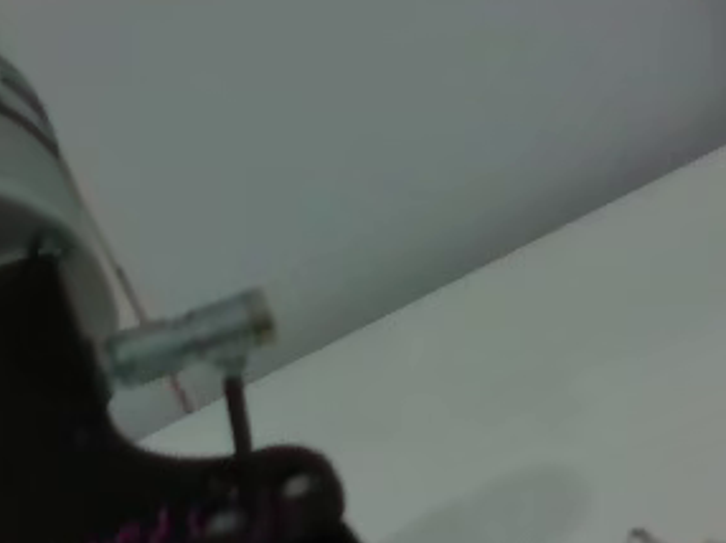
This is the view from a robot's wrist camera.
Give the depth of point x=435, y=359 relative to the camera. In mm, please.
~671mm
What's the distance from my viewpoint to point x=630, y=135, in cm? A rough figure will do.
~74cm
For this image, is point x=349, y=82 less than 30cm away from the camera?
no
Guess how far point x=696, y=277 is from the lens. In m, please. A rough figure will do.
~0.65m
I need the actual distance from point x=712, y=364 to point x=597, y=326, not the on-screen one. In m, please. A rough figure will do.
~0.07m
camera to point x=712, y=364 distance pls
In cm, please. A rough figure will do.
~58cm
